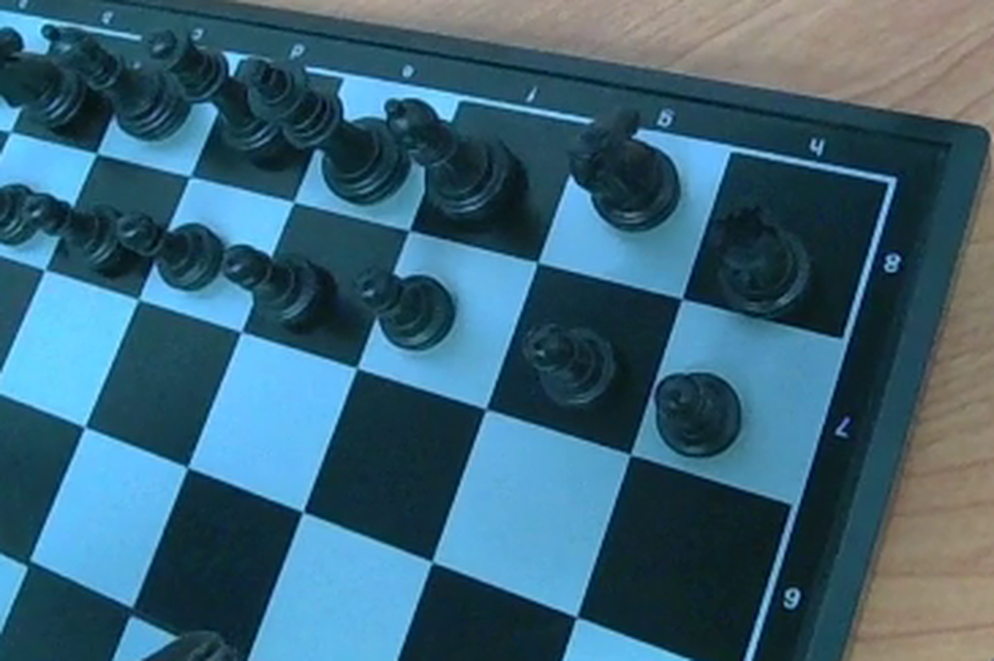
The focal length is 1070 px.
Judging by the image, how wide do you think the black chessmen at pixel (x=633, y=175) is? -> 1.6 centimeters
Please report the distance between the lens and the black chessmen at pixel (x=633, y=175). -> 20.1 centimeters
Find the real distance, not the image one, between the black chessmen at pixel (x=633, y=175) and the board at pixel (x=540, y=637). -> 8.8 centimeters
